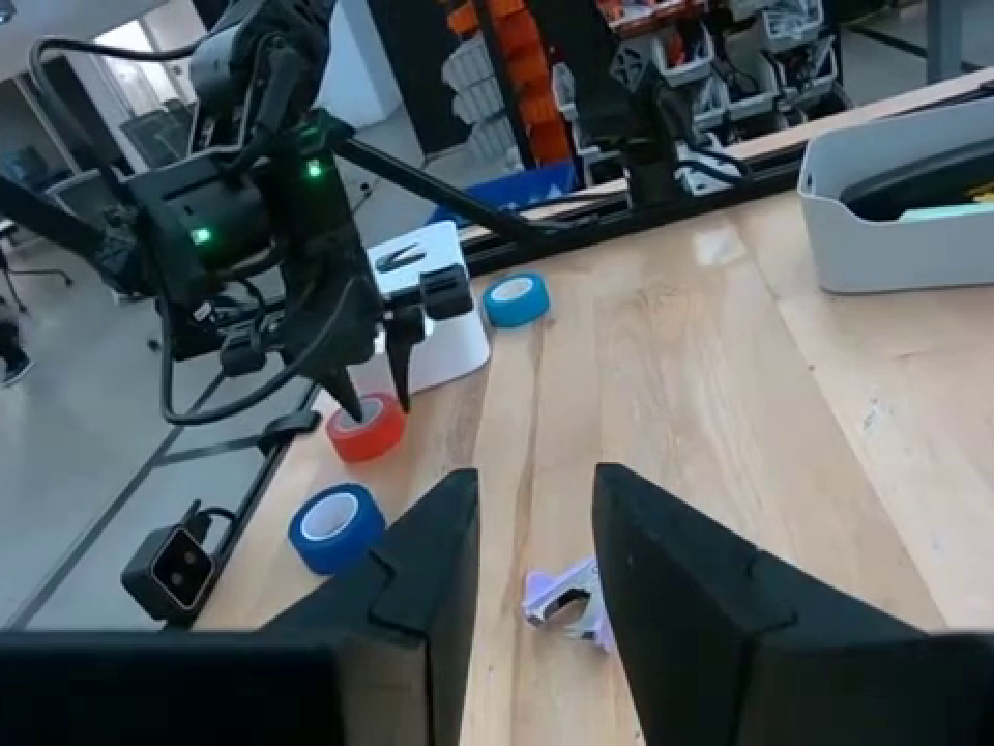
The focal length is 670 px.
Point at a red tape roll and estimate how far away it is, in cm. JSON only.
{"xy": [363, 438], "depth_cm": 52.6}
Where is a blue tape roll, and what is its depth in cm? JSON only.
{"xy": [338, 525], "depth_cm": 43.9}
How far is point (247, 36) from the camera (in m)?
0.381
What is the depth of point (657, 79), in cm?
64.4
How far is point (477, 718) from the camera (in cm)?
31.8
